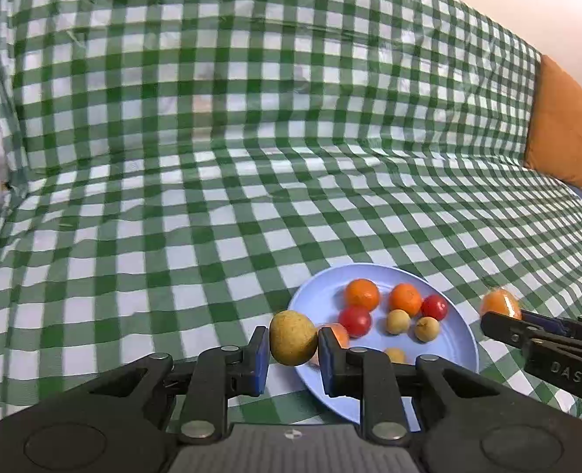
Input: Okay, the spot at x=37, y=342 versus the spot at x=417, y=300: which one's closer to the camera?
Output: spot at x=37, y=342
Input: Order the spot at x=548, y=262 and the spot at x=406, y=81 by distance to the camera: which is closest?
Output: spot at x=548, y=262
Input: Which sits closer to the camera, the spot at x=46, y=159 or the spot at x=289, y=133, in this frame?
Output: spot at x=46, y=159
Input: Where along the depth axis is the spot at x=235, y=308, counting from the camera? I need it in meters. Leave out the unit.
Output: 0.323
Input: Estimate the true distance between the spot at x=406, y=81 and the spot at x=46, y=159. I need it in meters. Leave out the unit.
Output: 0.734
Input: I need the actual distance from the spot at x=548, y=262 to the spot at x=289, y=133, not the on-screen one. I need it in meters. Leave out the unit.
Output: 0.572
